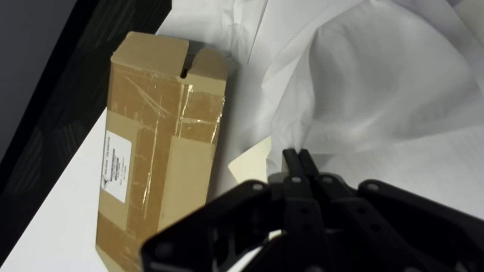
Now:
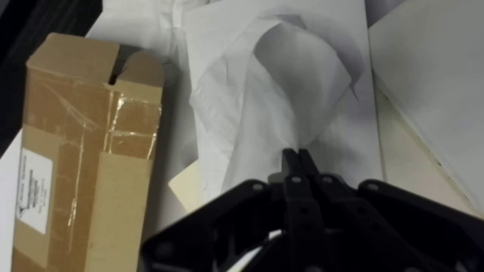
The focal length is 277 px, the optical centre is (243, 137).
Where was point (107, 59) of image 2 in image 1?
[179, 55]
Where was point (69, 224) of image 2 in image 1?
[144, 196]
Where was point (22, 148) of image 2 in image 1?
[107, 130]
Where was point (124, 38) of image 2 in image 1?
[189, 34]
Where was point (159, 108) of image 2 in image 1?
[223, 99]
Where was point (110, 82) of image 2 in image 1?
[182, 76]
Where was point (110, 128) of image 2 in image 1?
[181, 116]
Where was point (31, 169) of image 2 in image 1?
[113, 148]
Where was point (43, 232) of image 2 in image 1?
[123, 201]
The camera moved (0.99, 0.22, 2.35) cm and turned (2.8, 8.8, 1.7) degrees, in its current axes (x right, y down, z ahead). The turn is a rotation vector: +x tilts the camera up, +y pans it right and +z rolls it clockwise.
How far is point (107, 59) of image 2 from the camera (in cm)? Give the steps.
In image 1: (179, 55)
Lens distortion: small
Without the rotation = (179, 55) rotated by (-2.8, -8.8, -1.7) degrees = (131, 69)
Shift in x = 131 - 107 = 24 px
Pixels from centre = 131 - 243 = -112 px
Depth = (focal length × move right - pixels from centre × move ahead) / shift = (277 × 0.99 - (-112) × 2.35) / 24 = (274.23 - (-263.2)) / 24 = 537.43 / 24 = 22.4 cm
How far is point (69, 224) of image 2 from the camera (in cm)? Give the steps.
In image 1: (144, 196)
Lens distortion: small
Without the rotation = (144, 196) rotated by (-2.8, -8.8, -1.7) degrees = (93, 219)
Shift in x = 93 - 69 = 24 px
Pixels from centre = 93 - 243 = -150 px
Depth = (focal length × move right - pixels from centre × move ahead) / shift = (277 × 0.99 - (-150) × 2.35) / 24 = (274.23 - (-352.5)) / 24 = 626.73 / 24 = 26.1 cm
